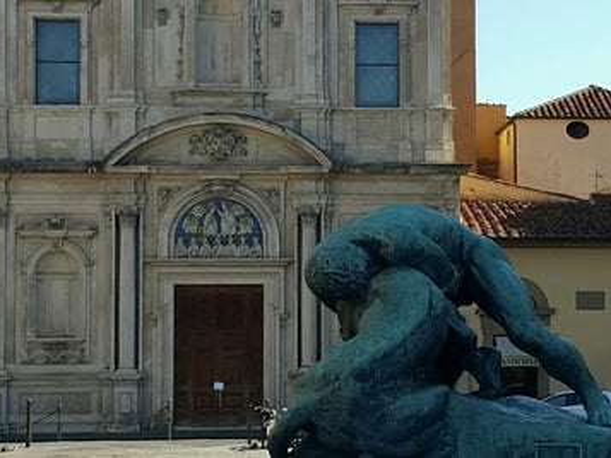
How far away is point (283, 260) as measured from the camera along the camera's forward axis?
41537 mm

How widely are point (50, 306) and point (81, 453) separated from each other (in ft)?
30.3

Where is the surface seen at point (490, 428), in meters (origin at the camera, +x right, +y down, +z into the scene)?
(1.14, 1.23, 11.44)

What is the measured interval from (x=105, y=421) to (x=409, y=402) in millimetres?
30339

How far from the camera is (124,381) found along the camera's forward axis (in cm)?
4098

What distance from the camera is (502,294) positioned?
11884mm

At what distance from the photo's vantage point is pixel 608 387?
4359 centimetres

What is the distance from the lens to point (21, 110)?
41.6 m

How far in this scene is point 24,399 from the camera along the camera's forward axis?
1615 inches

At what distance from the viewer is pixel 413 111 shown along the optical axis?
4175cm

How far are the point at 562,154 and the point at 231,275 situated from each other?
17.9 meters

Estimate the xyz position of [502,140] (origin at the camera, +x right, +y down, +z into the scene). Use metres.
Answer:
(6.28, -2.81, 59.37)

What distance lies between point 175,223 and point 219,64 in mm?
3703

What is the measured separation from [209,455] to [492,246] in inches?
817

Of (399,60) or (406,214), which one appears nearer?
(406,214)

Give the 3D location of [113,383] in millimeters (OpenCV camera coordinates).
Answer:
(-4179, 3381, 40990)

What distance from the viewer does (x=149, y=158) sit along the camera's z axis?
136 ft

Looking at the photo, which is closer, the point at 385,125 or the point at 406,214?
the point at 406,214

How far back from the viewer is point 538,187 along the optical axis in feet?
185

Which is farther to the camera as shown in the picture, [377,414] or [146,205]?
[146,205]

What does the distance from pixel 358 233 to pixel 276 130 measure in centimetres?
2959
